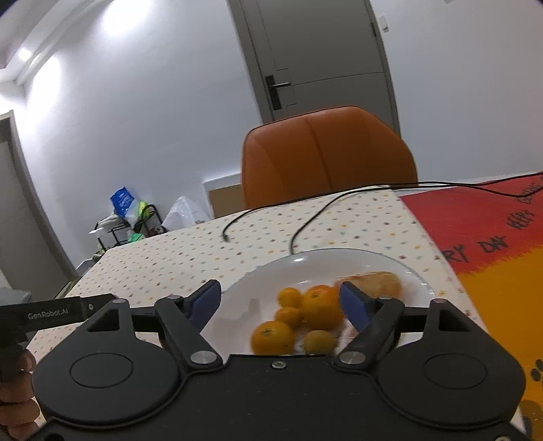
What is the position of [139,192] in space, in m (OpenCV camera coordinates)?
(-1.129, -0.254, 1.827)

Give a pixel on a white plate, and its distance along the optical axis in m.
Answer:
(316, 264), 0.272 m

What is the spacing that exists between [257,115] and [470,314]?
160.9 centimetres

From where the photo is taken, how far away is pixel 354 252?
0.260 metres

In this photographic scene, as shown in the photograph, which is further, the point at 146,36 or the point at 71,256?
the point at 71,256

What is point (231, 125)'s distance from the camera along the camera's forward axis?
1.576 meters

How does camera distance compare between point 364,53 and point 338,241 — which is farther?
point 364,53

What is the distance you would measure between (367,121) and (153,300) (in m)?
0.653

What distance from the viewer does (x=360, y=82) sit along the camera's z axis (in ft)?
4.539

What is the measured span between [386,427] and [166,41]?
6.518 feet

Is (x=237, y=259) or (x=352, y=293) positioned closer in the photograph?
(x=352, y=293)

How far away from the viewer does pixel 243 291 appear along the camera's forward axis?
25.8 centimetres

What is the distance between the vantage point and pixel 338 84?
1.402 metres

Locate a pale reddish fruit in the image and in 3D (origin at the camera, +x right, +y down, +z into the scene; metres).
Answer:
[372, 283], at (0.084, 0.053, 0.212)

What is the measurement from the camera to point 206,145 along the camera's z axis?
5.379 ft

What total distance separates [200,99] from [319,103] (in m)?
0.782

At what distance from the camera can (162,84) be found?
4.735 ft

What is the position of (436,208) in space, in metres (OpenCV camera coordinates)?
(0.256, -0.026, 0.356)

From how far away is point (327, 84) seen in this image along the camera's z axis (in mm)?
1408
